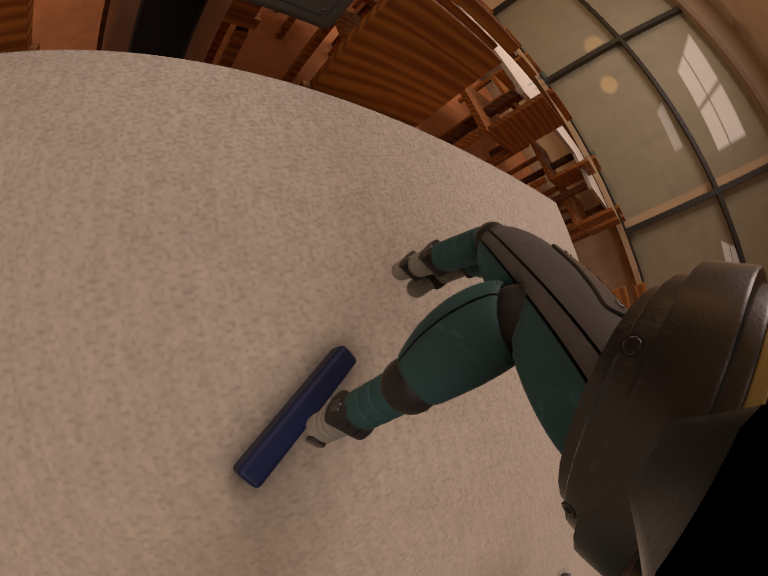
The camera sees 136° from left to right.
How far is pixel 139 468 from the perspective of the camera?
0.321 ft

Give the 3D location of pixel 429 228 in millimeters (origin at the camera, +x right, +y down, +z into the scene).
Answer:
(43, -56, 299)

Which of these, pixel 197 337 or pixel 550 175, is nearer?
pixel 197 337

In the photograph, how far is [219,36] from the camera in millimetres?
923

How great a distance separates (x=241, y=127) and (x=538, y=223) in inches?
21.37

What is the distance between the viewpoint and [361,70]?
26.56 inches

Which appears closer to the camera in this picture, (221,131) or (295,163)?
(221,131)

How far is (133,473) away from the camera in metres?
0.095

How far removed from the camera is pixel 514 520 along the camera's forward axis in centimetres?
25.0

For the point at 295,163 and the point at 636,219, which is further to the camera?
the point at 636,219

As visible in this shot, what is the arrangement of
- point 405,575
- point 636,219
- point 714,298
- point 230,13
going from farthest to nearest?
point 636,219, point 230,13, point 405,575, point 714,298

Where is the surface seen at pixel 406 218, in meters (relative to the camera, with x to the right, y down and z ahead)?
(0.020, -0.061, 0.280)

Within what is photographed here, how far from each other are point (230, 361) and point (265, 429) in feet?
0.124

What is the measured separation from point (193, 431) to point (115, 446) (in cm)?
4.0

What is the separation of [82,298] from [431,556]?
0.269m

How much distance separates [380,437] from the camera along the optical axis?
0.620 feet

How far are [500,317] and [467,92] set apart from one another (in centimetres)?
195.0

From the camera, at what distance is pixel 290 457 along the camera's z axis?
148mm

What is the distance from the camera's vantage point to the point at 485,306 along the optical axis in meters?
0.075

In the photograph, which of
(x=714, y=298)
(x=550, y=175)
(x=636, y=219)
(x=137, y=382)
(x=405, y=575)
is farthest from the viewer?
(x=636, y=219)

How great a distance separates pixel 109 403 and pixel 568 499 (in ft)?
0.536

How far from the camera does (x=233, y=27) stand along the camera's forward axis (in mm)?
1221

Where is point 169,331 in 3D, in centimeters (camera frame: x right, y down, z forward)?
(-10.2, 2.1, 13.0)
